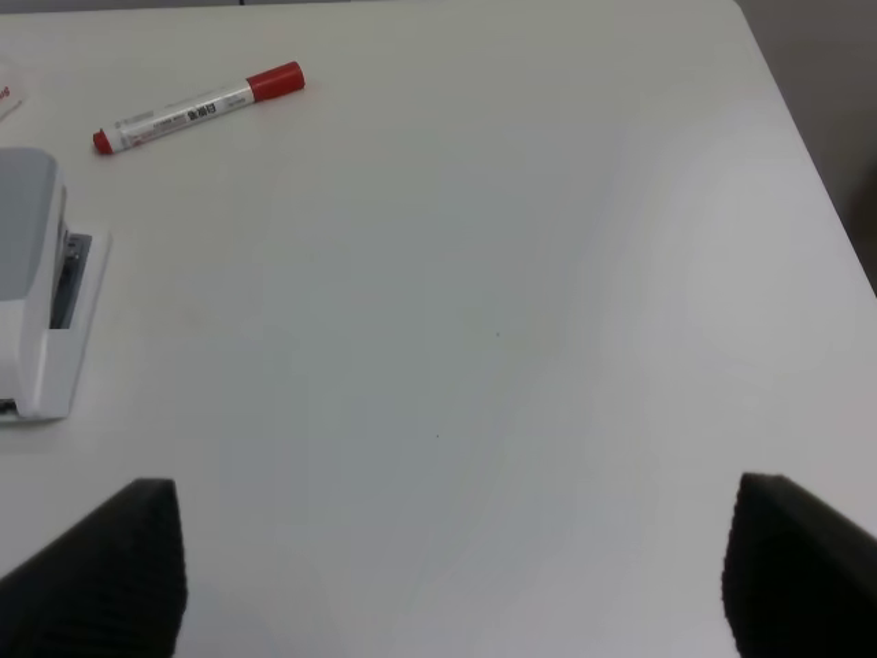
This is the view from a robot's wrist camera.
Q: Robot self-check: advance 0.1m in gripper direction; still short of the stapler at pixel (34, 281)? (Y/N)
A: Y
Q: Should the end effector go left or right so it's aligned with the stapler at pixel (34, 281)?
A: left
